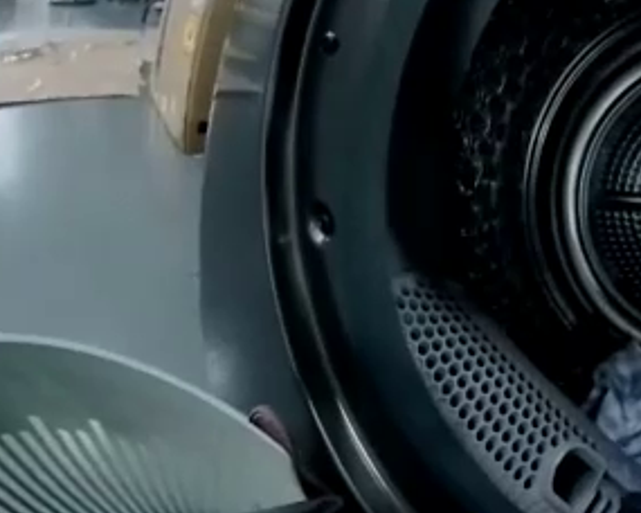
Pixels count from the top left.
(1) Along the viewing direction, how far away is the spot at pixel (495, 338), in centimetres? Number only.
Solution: 15.3
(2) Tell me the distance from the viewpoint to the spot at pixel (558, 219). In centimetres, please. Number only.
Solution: 41.9
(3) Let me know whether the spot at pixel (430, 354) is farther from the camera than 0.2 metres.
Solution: no
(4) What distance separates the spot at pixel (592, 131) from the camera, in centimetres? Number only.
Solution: 37.0
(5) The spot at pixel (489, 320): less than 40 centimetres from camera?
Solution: yes
